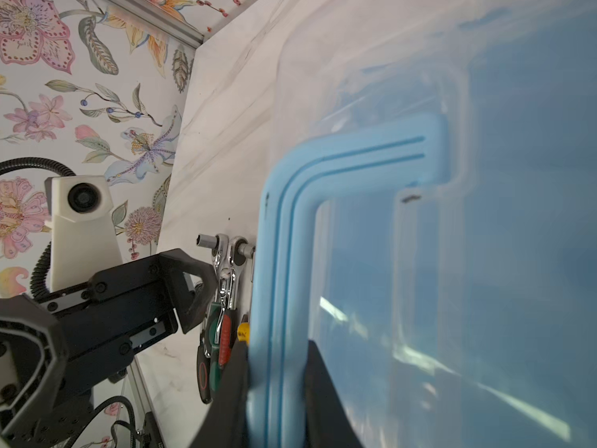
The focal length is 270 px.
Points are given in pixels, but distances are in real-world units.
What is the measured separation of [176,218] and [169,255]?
0.370m

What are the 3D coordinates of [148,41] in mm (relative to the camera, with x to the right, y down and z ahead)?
(-350, -398, 569)

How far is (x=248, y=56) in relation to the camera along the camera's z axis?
40.9cm

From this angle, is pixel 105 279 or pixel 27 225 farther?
pixel 27 225

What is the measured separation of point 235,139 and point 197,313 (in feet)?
0.911

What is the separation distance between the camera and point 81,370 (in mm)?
170

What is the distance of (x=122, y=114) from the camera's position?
566 millimetres

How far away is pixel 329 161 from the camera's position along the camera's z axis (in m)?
0.079

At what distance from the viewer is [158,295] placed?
0.732 feet

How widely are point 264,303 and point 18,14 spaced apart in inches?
28.32

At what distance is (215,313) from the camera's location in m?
0.349

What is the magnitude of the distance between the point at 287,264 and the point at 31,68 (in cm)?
69.2

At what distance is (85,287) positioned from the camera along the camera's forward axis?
19.8cm

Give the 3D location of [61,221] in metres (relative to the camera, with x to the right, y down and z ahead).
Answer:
(-0.174, -0.002, 0.180)

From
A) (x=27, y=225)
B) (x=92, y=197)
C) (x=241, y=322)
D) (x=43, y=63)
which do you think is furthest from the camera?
(x=27, y=225)

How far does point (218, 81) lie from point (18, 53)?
0.380 metres

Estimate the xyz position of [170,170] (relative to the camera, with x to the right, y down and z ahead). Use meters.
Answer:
(-0.338, -0.133, 0.663)

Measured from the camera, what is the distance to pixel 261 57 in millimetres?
380

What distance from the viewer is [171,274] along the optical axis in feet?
0.711

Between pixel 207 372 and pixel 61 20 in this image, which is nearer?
pixel 207 372

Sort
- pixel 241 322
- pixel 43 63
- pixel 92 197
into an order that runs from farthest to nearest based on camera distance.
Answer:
pixel 43 63, pixel 241 322, pixel 92 197

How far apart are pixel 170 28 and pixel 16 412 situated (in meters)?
0.700
